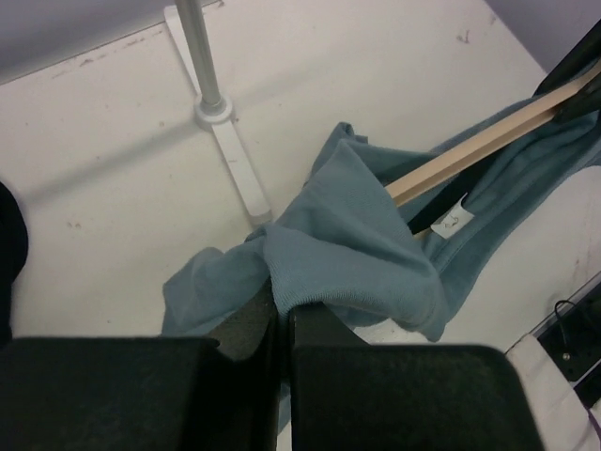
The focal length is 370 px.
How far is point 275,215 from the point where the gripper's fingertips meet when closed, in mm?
374

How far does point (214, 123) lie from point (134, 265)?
0.22 metres

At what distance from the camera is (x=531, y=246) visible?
0.56 metres

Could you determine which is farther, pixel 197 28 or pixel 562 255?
pixel 562 255

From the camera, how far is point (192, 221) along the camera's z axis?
0.50 metres

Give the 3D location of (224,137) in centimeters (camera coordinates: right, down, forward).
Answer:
(-11.6, -12.8, 51.8)

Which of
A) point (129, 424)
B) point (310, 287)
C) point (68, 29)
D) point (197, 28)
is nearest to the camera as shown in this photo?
point (129, 424)

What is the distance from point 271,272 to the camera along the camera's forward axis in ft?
0.37

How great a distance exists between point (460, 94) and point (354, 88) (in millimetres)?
186

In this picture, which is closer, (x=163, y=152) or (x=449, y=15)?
(x=163, y=152)

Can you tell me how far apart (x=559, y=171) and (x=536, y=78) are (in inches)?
23.01

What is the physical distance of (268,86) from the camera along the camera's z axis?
1.877 ft

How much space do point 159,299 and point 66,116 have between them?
297 millimetres

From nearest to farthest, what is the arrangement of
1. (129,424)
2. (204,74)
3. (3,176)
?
(129,424) < (204,74) < (3,176)

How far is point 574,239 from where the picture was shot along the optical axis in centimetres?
57.5

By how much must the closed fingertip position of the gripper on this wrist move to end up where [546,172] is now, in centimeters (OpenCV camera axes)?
(14.1, -5.5, 5.3)

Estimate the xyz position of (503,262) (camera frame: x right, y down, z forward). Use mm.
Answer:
(297, 52, 547)

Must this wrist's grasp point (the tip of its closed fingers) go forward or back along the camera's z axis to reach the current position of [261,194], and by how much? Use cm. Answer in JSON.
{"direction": "forward", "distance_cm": 35.6}

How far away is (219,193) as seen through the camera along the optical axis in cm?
51.5

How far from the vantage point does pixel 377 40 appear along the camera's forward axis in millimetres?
625

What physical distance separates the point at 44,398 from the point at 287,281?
0.08 m

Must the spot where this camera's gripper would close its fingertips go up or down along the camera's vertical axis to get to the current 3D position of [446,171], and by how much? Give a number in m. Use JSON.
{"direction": "up", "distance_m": 0.050}

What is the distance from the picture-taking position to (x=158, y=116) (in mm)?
534

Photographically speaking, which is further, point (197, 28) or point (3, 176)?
point (3, 176)

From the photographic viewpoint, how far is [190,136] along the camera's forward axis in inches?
20.95

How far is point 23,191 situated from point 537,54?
886 mm

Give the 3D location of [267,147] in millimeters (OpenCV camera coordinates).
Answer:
(-58, -119, 544)
